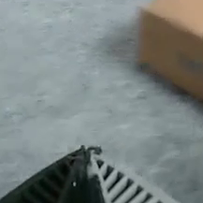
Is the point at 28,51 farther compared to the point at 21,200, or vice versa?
the point at 28,51

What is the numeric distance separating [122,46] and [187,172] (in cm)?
12.0

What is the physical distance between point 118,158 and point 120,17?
0.477ft

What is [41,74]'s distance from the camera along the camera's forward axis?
29.6cm

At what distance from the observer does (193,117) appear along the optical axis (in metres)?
0.269

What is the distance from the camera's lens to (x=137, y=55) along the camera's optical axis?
312 millimetres

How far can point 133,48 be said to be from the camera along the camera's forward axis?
1.045 ft

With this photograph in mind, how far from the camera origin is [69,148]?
250mm

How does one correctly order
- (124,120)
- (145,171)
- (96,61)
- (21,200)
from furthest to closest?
(96,61) → (124,120) → (145,171) → (21,200)

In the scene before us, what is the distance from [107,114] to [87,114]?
0.49 inches

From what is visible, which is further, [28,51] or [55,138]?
[28,51]

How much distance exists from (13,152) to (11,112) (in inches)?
1.27

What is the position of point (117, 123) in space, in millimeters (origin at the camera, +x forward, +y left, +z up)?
(264, -10, -14)

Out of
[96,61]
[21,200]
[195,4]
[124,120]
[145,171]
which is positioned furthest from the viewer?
[195,4]

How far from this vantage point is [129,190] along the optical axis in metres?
0.108

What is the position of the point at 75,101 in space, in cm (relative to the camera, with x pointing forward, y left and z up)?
(27.8, 1.7, 0.0)

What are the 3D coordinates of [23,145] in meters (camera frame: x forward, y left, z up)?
(0.252, 0.046, -0.026)

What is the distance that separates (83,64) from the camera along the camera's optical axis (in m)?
0.305

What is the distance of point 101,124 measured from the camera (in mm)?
264

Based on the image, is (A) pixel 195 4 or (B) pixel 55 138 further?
(A) pixel 195 4

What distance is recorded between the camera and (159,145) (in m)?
0.252

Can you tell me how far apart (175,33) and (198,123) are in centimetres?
6.2

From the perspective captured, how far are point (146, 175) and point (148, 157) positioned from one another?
1.2 cm
